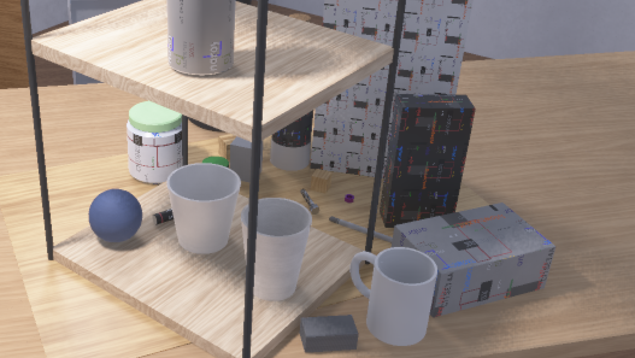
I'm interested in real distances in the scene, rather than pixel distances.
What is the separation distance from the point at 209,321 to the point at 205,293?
0.05 m

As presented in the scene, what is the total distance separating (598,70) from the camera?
5.349ft

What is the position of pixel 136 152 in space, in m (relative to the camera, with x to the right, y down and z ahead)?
(-0.255, -0.037, 1.108)

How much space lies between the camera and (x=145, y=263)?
952 mm

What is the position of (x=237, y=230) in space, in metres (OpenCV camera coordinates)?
(-0.103, 0.067, 1.027)

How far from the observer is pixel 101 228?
94.5cm

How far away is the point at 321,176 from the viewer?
3.756 feet

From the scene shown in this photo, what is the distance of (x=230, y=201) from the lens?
0.95 meters

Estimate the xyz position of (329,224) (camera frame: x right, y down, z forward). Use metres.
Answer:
(0.016, 0.062, 1.084)

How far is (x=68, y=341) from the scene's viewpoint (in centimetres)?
85.0

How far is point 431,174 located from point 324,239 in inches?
6.47

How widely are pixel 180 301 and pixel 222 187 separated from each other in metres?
0.17

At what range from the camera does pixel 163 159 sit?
1.11 metres

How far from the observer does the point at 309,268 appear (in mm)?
973

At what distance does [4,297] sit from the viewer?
90.3 centimetres

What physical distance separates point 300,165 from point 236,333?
0.39 m
